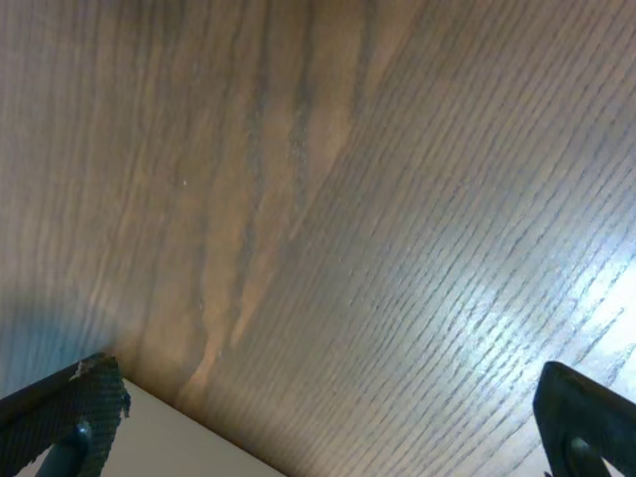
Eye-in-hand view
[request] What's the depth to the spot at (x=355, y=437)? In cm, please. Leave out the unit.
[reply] 24.4
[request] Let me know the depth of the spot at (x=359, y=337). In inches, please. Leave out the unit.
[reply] 8.7
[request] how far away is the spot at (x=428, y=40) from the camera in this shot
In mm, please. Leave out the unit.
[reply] 166
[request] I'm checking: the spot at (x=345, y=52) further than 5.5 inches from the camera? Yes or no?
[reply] yes
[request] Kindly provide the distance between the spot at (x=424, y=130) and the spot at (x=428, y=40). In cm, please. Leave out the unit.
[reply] 3.4
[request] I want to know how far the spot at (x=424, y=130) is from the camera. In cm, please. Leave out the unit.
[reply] 17.8
